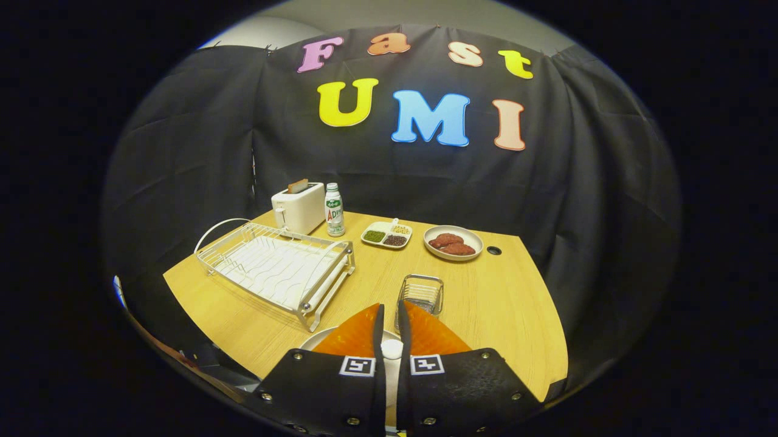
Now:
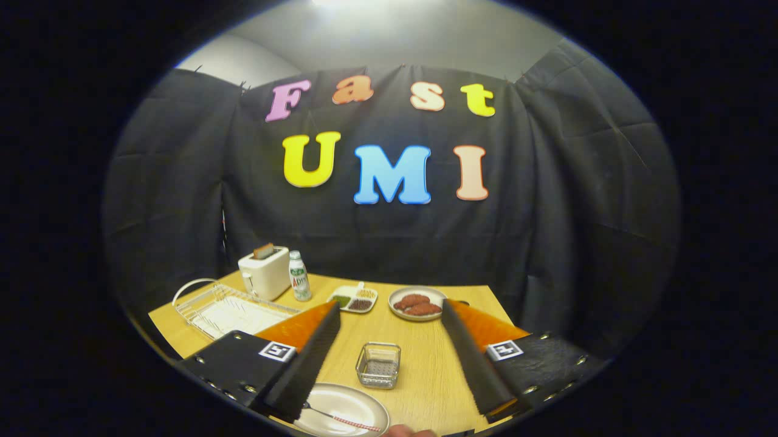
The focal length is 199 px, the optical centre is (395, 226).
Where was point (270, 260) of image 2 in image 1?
[306, 192]
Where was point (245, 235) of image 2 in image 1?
[276, 178]
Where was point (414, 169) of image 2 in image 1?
[454, 114]
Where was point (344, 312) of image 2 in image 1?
[378, 247]
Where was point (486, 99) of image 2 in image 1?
[524, 65]
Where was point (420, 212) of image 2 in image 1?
[457, 155]
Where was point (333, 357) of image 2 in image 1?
[366, 290]
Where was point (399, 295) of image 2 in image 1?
[434, 233]
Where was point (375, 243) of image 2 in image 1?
[411, 184]
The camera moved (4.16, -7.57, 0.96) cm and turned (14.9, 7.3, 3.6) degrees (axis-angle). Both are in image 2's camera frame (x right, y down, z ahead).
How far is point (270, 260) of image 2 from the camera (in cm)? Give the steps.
Same point in image 1: (306, 192)
Lens distortion: too large to triangulate
Depth: about 56.1 cm
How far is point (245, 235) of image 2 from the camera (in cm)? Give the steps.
Same point in image 1: (276, 178)
Lens distortion: too large to triangulate
Depth: about 85.3 cm
